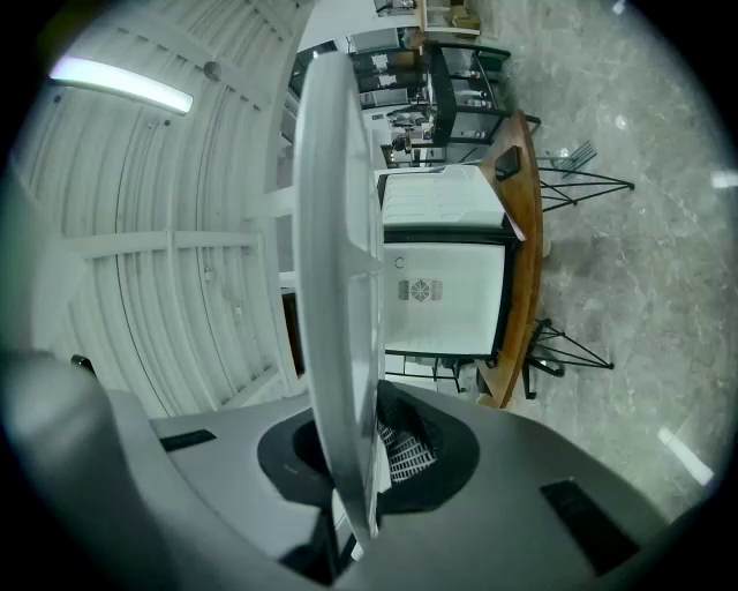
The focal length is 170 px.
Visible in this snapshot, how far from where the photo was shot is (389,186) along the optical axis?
0.586 m

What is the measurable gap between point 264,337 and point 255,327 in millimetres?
172

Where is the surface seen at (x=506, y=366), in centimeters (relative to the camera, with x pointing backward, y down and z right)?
(-45.3, 23.5, 43.8)

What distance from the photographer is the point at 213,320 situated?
1366 millimetres

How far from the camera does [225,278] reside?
1513mm

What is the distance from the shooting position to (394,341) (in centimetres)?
65.9

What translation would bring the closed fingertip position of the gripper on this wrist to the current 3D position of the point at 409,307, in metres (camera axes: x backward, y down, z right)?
(-0.669, 0.010, 0.184)

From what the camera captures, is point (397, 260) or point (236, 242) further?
point (236, 242)

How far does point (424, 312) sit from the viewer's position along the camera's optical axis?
2.501 ft

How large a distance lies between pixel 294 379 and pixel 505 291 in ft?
8.545

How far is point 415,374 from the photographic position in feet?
7.973

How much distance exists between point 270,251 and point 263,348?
1.223 metres

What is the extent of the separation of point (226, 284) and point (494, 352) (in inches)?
87.28

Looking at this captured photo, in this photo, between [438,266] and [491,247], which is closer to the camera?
[491,247]

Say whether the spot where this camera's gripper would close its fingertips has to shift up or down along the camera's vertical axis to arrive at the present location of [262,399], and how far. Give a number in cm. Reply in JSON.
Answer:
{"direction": "down", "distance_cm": 123.3}

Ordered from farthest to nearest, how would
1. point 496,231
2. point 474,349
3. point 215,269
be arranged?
point 215,269
point 474,349
point 496,231

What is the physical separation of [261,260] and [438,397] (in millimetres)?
2120

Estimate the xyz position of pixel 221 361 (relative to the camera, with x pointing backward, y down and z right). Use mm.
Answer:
(-1398, 701, -1529)

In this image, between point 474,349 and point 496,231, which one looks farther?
point 474,349

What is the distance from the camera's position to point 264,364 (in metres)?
1.997

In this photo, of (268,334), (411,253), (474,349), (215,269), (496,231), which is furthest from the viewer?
(268,334)

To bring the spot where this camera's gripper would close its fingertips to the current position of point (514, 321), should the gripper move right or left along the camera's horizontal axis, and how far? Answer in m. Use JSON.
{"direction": "right", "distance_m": 0.446}

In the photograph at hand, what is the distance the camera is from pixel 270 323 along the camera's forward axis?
6.202ft

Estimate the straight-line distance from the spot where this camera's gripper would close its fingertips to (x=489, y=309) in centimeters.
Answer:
62.3

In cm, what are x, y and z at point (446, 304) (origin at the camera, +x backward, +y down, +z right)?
(-73.0, 4.6, 33.5)

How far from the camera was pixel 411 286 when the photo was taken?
75.3cm

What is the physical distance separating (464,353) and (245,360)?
2.205 m
